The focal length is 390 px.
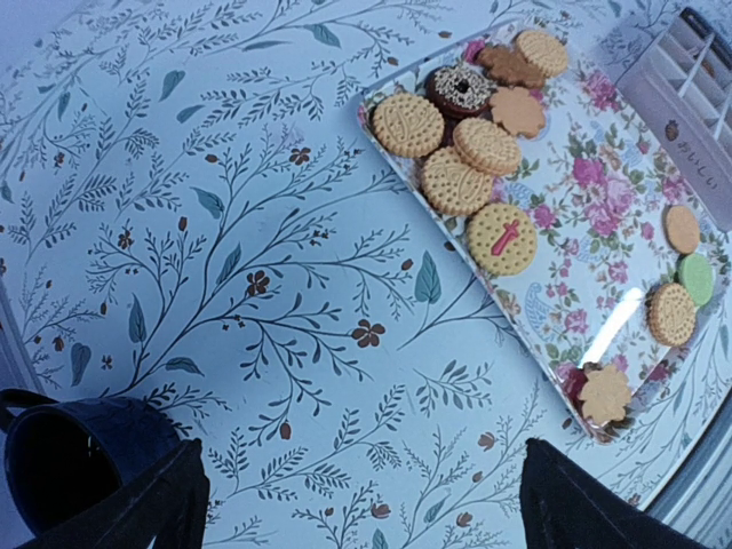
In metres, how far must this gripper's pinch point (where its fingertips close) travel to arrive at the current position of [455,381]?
0.151

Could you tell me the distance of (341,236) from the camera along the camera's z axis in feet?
0.807

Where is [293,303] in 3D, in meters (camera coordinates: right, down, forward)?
(-0.043, 0.021, 0.238)

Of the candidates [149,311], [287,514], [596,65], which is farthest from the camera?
[596,65]

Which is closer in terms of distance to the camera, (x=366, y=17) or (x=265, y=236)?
(x=265, y=236)

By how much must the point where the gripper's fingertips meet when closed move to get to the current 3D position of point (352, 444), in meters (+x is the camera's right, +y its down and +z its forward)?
(-0.006, 0.055, 0.130)

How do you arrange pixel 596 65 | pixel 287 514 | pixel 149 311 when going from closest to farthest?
pixel 287 514, pixel 149 311, pixel 596 65

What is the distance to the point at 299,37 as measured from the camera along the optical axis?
27.4 cm

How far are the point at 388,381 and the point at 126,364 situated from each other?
0.176m

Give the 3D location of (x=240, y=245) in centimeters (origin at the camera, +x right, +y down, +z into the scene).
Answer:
(-7.9, -1.6, 24.3)

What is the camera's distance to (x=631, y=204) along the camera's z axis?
253 millimetres

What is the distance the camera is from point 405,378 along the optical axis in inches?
9.11

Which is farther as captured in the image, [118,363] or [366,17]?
[366,17]

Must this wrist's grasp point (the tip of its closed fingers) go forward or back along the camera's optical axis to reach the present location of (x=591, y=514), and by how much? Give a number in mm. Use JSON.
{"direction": "back", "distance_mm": 37}

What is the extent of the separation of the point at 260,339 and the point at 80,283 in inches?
5.80

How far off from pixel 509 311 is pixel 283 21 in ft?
0.944

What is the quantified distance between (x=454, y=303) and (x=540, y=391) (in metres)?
0.085

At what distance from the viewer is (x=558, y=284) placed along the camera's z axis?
24.1 centimetres

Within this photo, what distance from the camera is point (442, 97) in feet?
0.806

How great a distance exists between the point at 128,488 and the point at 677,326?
1.085ft

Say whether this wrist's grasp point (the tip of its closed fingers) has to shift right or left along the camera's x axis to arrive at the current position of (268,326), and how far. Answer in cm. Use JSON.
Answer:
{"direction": "left", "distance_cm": 5.9}

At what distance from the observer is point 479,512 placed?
0.708 ft

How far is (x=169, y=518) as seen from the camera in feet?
0.242

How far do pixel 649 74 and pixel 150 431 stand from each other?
0.430 meters

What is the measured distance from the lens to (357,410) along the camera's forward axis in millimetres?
227

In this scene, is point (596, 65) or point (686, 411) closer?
point (686, 411)

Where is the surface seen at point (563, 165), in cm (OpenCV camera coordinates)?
(14.9, -7.8, 25.7)
